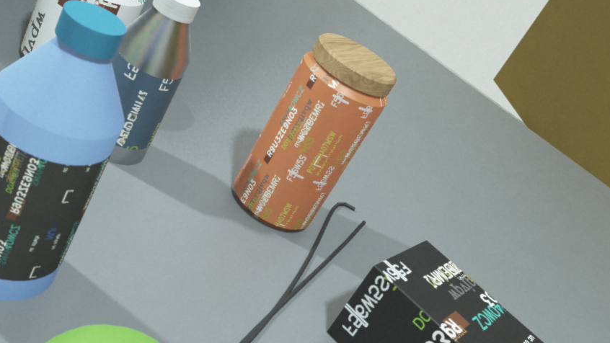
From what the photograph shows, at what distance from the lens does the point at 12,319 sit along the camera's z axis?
37.8 centimetres

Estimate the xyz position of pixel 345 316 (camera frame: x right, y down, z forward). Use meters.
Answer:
(0.027, 0.098, 0.489)

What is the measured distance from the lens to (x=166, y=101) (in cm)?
52.9

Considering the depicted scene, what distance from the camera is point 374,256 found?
0.618 metres

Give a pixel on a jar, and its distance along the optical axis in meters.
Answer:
(314,132), 0.529 meters

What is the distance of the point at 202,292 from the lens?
469 millimetres

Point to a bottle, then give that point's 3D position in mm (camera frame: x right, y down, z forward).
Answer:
[49, 148], at (-119, -11, 339)

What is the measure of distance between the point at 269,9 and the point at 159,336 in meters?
0.713

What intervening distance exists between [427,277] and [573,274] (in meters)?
0.378

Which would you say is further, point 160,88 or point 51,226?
point 160,88

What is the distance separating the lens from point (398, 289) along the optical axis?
18.25 inches

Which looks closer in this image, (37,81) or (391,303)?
(37,81)

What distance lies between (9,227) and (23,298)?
5.3 centimetres

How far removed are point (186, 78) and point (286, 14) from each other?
390 millimetres

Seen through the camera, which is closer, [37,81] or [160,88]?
[37,81]

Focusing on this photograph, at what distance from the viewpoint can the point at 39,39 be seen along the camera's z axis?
57.4cm

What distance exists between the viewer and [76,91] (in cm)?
33.7

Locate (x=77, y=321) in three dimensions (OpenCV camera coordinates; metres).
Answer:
(-0.125, 0.082, 0.398)

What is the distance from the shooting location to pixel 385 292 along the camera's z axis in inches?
18.47
